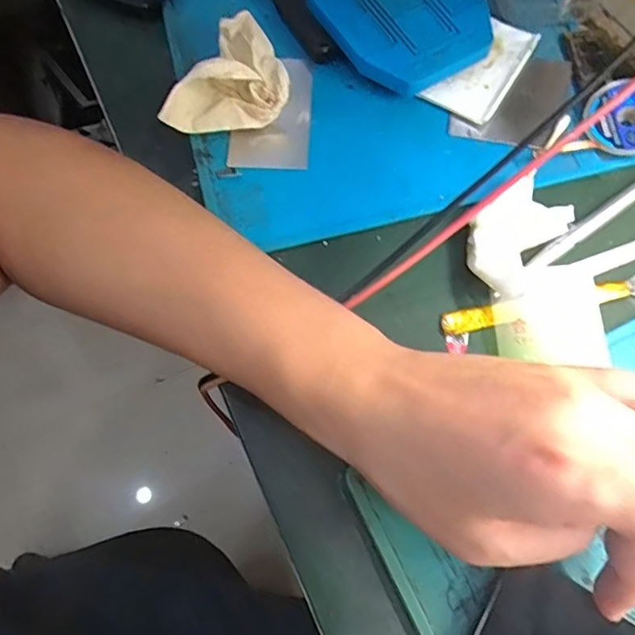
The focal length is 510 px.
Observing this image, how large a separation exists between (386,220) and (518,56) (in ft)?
0.436

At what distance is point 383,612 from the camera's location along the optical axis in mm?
211

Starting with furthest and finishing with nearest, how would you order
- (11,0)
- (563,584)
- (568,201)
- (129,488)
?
(129,488) > (11,0) > (568,201) > (563,584)

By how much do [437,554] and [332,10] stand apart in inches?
11.38

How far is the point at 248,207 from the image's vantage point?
286mm

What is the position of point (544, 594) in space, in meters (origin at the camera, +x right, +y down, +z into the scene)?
(0.094, 0.115, 0.207)

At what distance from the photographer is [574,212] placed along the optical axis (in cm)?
27.3

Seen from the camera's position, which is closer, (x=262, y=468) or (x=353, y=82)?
(x=262, y=468)

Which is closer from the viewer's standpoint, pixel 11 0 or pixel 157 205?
pixel 157 205

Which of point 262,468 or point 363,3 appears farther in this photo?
point 363,3

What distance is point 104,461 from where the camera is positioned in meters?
1.021

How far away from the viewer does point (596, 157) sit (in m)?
0.285

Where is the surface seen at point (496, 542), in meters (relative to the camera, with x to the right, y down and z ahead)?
(0.060, 0.076, 0.170)

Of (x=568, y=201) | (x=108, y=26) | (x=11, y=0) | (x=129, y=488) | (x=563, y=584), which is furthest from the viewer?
(x=129, y=488)

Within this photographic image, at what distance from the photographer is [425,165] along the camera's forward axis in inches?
11.43

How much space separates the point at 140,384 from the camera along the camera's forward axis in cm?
103.8

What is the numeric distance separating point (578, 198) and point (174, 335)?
22.2 centimetres

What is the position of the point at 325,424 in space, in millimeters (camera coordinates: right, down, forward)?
(3, 43, 202)

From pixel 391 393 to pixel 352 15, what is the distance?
0.224m

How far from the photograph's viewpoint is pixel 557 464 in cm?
15.0

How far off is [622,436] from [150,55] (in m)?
0.337

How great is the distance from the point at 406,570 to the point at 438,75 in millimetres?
261

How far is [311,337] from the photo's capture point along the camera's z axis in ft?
0.675
